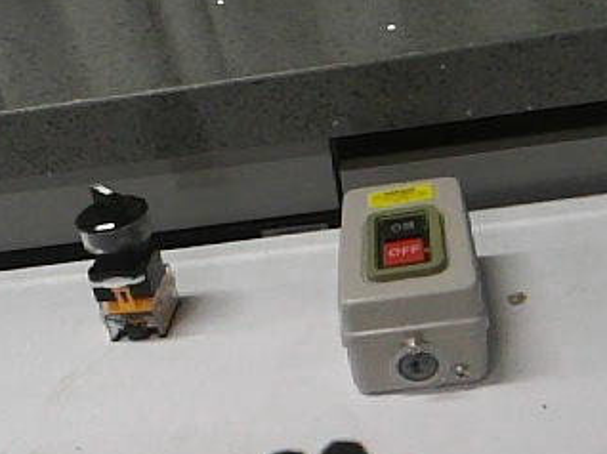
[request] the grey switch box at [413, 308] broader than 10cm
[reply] No
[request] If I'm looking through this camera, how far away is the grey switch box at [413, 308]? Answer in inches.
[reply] 14.5in or so.
